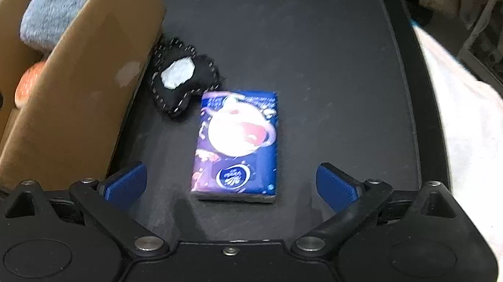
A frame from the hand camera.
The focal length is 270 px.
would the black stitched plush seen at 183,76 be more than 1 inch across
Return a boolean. true
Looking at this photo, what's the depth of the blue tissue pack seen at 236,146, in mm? 168 millimeters, roughly.
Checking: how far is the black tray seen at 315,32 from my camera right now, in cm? The depth is 23.8 centimeters.
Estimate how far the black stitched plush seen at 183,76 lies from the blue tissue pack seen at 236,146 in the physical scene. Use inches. Best guess: 2.9 inches.
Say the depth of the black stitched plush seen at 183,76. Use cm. The black stitched plush seen at 183,76 sits about 20.8 centimeters away.
